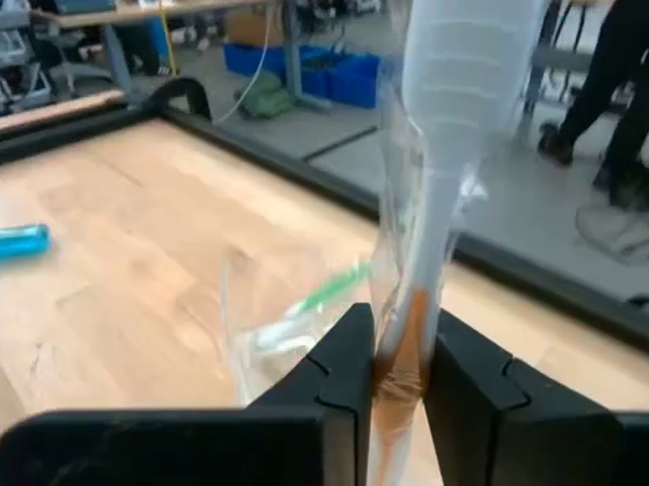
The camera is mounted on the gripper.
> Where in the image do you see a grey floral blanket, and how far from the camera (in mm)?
I don't see the grey floral blanket anywhere in the frame.
> How far are pixel x=425, y=339 and pixel x=352, y=89 from each other? (Unit: mm)
Estimated: 3170 millimeters.
